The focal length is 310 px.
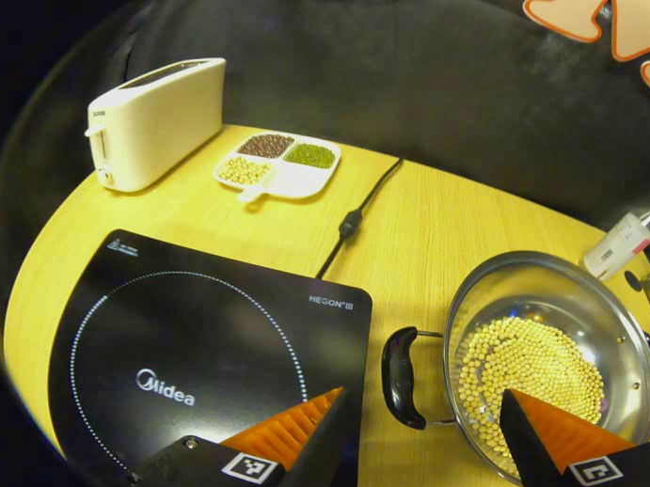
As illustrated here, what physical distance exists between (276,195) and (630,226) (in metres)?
0.47

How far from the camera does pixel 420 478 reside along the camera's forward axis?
0.16 meters

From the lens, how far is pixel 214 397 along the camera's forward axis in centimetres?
16.1

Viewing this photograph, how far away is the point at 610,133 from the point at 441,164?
29.5cm

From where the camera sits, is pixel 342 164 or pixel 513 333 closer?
pixel 513 333

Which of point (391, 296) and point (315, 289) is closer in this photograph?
point (315, 289)

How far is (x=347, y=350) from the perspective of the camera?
196 mm

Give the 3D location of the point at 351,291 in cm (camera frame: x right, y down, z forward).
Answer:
(2.0, 4.3, 23.2)

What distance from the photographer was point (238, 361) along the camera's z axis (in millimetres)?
180

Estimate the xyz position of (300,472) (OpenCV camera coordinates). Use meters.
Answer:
(-0.018, 0.085, 0.075)

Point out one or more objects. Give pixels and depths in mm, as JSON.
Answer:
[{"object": "table", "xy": [429, 235], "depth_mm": 354}, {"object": "pot", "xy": [551, 362], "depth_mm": 219}, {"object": "induction cooktop", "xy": [203, 338], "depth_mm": 188}]

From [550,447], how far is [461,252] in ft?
1.00

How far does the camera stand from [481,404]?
196 millimetres

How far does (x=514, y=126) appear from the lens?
13.91 inches

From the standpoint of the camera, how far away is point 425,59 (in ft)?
1.08

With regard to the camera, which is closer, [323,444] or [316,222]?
[323,444]

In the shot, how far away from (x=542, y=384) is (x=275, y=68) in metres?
0.60

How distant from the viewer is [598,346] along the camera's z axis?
210 millimetres
